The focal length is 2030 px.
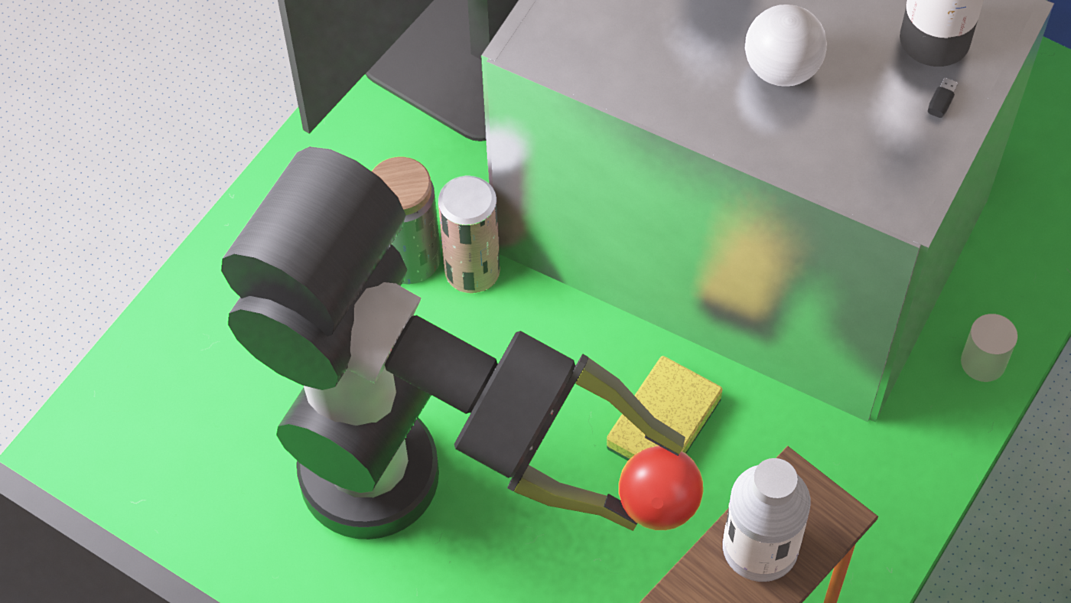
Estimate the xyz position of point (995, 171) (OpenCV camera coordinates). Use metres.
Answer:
(0.439, -0.124, 1.936)

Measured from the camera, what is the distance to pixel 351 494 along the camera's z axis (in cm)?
181.2

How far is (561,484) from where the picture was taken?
5.190ft

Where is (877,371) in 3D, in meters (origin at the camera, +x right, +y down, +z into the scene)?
(0.304, 0.062, 1.801)

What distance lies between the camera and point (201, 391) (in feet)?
6.260

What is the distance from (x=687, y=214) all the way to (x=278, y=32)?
1.300m

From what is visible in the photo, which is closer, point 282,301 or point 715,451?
point 282,301

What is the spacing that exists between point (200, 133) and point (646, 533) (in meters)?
1.224

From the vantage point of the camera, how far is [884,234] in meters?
1.623

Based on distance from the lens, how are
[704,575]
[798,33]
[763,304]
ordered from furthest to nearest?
[763,304] → [798,33] → [704,575]

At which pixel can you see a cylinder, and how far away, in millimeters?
[988,347], 1860 millimeters

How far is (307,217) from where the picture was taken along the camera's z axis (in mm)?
1469

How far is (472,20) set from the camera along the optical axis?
80.08 inches

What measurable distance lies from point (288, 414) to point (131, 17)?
4.477 feet

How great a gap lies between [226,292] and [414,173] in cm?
23.8

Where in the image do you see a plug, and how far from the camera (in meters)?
(942,98), 1.673 meters

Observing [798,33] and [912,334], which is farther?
[912,334]

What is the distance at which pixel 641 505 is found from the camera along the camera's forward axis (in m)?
1.531

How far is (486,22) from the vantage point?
79.52 inches
